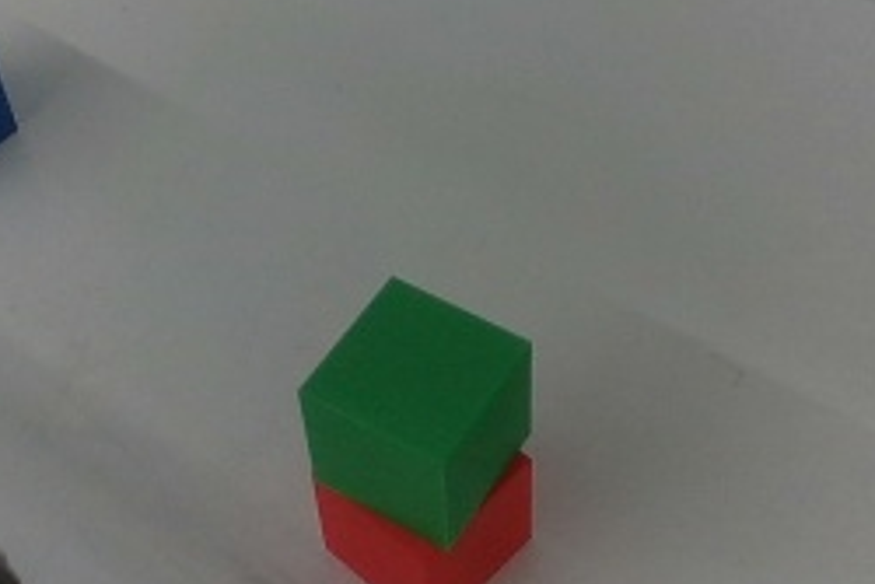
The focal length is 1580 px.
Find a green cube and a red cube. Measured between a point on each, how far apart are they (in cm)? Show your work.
Green cube: at (418, 389), depth ≈ 45.6 cm
Red cube: at (425, 575), depth ≈ 48.7 cm
Offset across the image ≈ 6.0 cm
Depth offset = 48.7 - 45.6 = 3.1 cm
Distance = sqrt(offset across the image^2 + depth offset^2) = sqrt(6.0^2 + 3.1^2) = 6.8 cm
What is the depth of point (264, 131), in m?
0.658
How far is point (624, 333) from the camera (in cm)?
58.7
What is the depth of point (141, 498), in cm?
54.8
